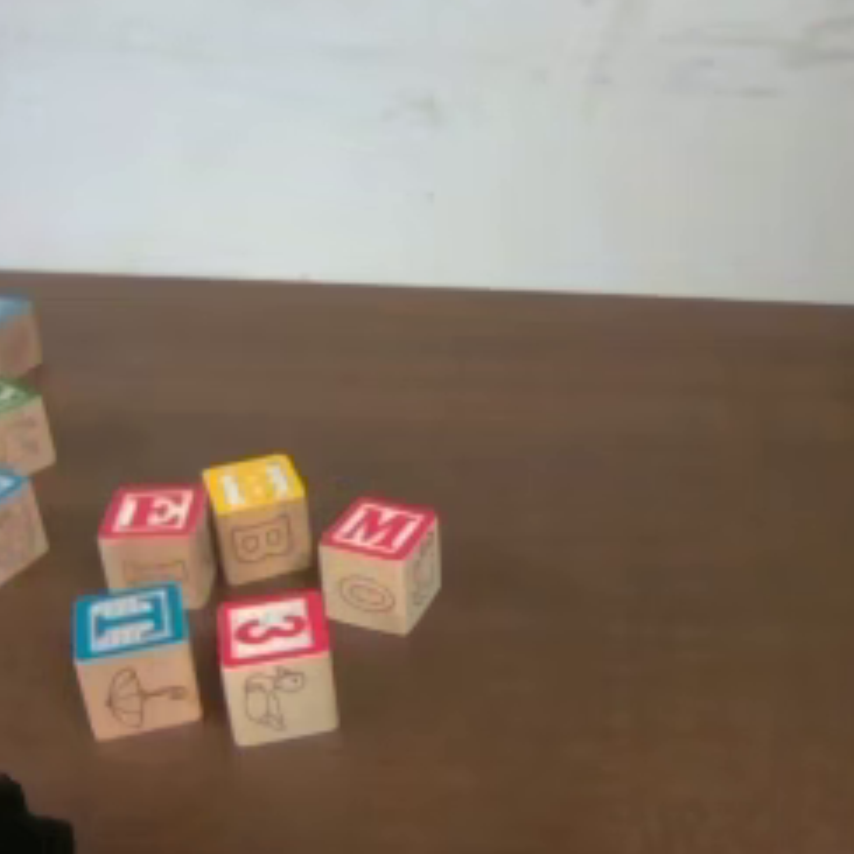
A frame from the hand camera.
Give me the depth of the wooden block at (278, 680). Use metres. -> 0.322
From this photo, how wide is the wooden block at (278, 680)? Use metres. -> 0.030
